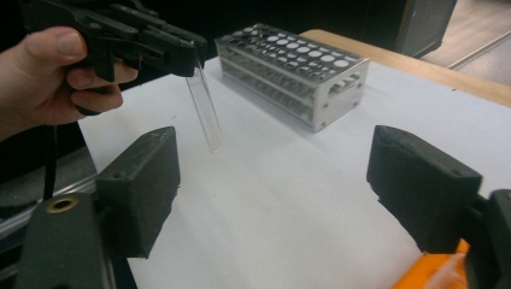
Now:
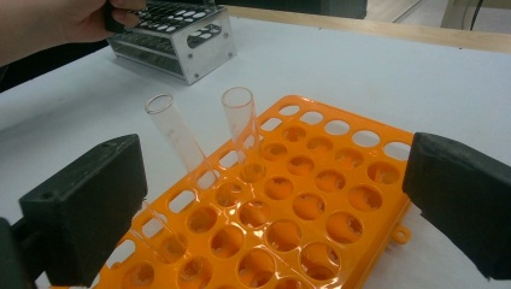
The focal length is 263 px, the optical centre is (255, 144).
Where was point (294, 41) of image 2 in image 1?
[425, 100]
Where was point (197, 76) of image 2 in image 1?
[323, 124]
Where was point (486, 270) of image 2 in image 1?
on the gripper
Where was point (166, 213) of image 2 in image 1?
out of view
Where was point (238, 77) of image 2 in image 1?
[369, 135]
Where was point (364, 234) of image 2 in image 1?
out of view
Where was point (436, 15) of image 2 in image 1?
out of view
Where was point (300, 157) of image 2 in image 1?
out of view
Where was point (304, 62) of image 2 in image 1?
[446, 131]
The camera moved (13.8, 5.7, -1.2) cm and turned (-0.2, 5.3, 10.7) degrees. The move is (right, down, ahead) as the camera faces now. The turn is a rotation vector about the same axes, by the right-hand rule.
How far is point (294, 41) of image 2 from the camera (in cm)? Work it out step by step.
Same point in image 1: (425, 100)
Lens distortion: small
Corrected for the turn = (425, 100) rotated by (0.2, -5.3, -10.7) degrees = (382, 74)
Shift in x = 382 − 294 = 88 px
Pixels from centre = 382 − 255 = 127 px
Depth = (focal length × move right − pixels from centre × move ahead) / shift = (263 × 13.8 − 127 × (-1.2)) / 88 = (3629.4 − (-152.4)) / 88 = 3781.8 / 88 = 43.0 cm
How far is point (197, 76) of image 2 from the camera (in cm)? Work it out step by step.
Same point in image 1: (323, 124)
Lens distortion: small
Corrected for the turn = (323, 124) rotated by (0.2, -5.3, -10.7) degrees = (293, 114)
Shift in x = 293 − 197 = 96 px
Pixels from centre = 293 − 255 = 38 px
Depth = (focal length × move right − pixels from centre × move ahead) / shift = (263 × 13.8 − 38 × (-1.2)) / 96 = (3629.4 − (-45.6)) / 96 = 3675 / 96 = 38.3 cm
